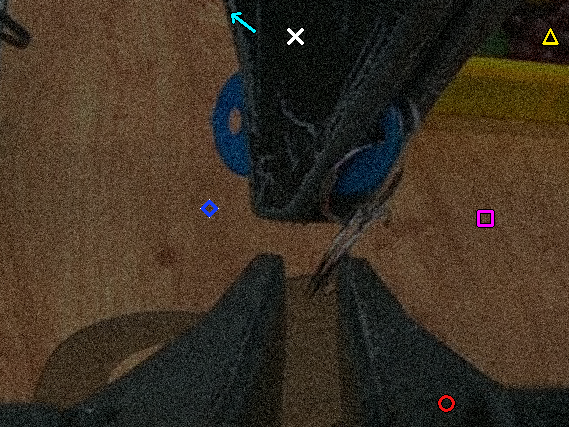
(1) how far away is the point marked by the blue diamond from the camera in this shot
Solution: about 0.505 metres
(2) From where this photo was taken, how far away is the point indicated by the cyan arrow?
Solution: about 0.136 metres
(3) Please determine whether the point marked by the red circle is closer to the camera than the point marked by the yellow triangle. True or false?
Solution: true
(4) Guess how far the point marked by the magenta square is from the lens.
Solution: about 0.547 metres
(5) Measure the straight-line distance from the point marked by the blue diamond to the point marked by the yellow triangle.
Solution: about 0.322 metres
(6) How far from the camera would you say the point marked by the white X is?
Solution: about 0.131 metres
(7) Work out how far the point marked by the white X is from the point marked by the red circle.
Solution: about 0.075 metres
